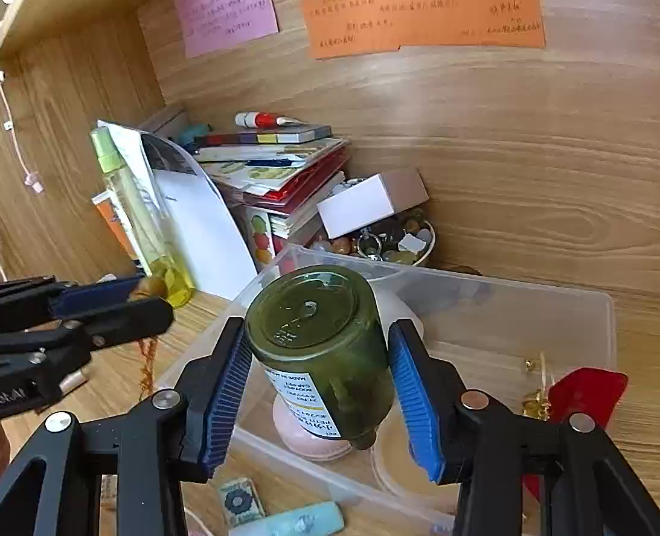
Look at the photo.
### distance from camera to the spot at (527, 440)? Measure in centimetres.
The spot at (527, 440) appears at a camera distance of 6.7cm.

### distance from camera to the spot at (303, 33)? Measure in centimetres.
The spot at (303, 33) appears at a camera distance of 29.8cm.

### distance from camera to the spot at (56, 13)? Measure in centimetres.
The spot at (56, 13) appears at a camera distance of 20.6cm.

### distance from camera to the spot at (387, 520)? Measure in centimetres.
The spot at (387, 520) appears at a camera distance of 18.9cm.

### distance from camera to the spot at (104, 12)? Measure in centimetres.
The spot at (104, 12) appears at a camera distance of 29.6cm.

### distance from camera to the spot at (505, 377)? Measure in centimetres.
The spot at (505, 377) appears at a camera distance of 25.2cm.

